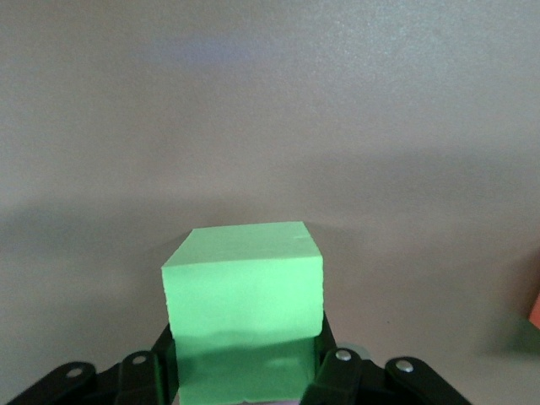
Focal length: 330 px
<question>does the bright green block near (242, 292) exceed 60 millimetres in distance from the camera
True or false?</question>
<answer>true</answer>
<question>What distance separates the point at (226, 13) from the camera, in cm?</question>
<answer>Depth: 15.4 centimetres.</answer>
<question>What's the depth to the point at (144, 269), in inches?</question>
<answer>Roughly 7.3 inches.</answer>
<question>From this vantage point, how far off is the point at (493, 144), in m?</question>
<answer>The camera is 0.177 metres from the point at (493, 144).</answer>
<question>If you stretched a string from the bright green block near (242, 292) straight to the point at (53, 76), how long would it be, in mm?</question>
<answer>Somewhere around 142 millimetres.</answer>
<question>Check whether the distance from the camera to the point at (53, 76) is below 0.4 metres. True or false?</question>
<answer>true</answer>
